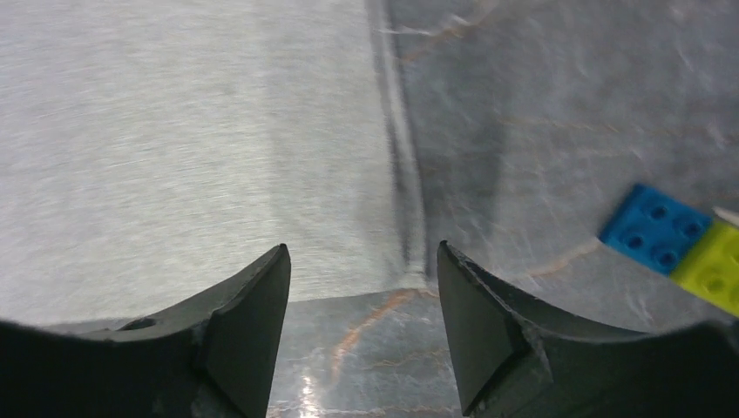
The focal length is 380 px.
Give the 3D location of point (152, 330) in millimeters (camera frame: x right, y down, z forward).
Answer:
(-39, 22, 68)

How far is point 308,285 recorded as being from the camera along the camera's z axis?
0.713ft

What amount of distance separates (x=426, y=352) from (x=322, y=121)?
141mm

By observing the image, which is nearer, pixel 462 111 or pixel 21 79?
pixel 462 111

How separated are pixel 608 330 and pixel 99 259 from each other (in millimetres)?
271

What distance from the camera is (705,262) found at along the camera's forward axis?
162 millimetres

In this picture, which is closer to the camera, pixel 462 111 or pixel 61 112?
pixel 462 111

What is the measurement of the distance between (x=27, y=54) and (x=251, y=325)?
0.228m

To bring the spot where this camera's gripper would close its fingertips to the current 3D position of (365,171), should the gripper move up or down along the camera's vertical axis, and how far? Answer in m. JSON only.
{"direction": "up", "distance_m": 0.037}

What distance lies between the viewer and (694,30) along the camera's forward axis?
157 millimetres

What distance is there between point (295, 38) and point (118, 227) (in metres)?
0.156

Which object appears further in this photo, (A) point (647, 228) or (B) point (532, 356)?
(A) point (647, 228)

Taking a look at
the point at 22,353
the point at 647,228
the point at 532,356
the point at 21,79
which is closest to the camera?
the point at 22,353

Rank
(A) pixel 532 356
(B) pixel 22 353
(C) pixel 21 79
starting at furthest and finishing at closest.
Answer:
(C) pixel 21 79 > (A) pixel 532 356 > (B) pixel 22 353

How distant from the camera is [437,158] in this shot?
0.616ft

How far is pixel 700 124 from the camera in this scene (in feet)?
0.544

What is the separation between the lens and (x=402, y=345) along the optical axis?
21.8cm

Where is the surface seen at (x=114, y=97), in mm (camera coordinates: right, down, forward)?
(-141, -63, 208)

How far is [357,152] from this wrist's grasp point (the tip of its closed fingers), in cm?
6.4

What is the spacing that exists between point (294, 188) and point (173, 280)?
0.101 meters

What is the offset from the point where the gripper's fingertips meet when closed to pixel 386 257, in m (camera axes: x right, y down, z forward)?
(0.012, 0.009, 0.056)

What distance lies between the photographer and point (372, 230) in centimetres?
20.3

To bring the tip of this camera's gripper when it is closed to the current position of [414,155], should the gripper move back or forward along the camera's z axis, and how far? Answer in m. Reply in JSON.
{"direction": "forward", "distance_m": 0.040}

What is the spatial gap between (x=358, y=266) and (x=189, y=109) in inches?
4.94

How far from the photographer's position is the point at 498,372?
0.268ft

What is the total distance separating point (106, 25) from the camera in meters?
0.198

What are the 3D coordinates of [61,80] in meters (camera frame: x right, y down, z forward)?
(-0.172, -0.073, 0.210)
